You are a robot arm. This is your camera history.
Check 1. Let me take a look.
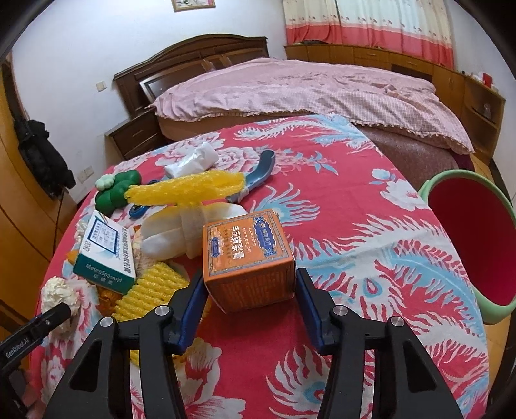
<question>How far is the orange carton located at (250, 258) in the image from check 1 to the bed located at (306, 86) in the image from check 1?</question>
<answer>0.854m</answer>
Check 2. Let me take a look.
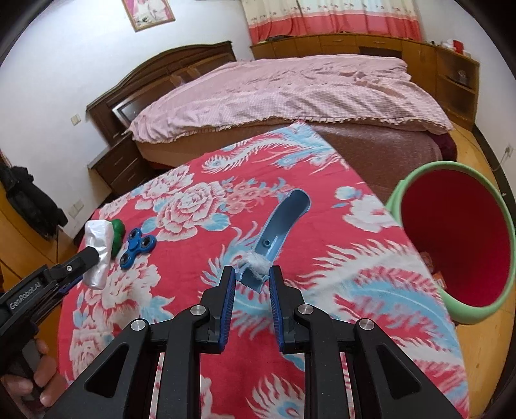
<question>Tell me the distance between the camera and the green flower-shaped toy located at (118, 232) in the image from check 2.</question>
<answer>0.279m</answer>
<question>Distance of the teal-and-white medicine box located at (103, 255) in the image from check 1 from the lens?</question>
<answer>0.113m</answer>
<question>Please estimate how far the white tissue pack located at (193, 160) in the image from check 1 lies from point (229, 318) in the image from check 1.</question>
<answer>0.199m</answer>
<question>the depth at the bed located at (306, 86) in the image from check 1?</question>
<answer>0.683m</answer>
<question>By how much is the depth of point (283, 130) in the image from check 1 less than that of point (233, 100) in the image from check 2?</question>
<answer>0.482m</answer>
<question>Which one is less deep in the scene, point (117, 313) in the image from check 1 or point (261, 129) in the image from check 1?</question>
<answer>point (117, 313) in the image from check 1</answer>
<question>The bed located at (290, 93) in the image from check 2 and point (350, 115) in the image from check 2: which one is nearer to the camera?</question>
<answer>point (350, 115) in the image from check 2</answer>
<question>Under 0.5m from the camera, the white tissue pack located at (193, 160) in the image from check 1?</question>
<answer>yes</answer>
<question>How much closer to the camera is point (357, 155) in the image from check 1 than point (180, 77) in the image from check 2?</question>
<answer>1.427m</answer>
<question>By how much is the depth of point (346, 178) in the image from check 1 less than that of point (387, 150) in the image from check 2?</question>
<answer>0.251m</answer>
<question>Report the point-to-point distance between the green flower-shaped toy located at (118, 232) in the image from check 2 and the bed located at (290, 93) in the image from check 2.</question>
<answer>0.699m</answer>
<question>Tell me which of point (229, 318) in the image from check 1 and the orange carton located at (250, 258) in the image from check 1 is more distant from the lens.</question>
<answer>point (229, 318) in the image from check 1</answer>
